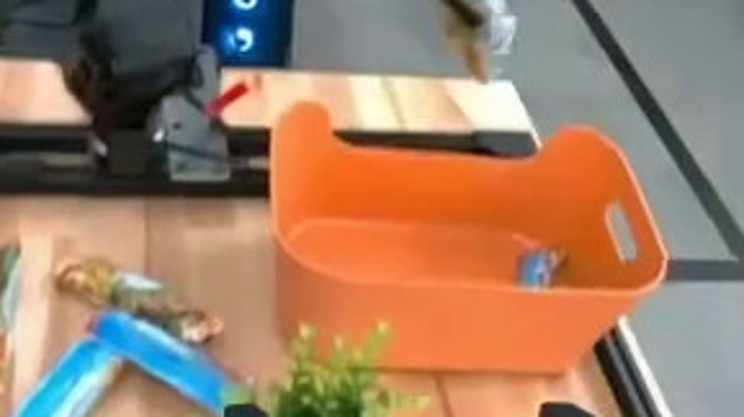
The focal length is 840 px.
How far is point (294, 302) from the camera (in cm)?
56.5
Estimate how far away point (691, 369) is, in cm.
181.0
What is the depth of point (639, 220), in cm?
61.7
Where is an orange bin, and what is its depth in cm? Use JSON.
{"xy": [408, 225], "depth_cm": 72.0}
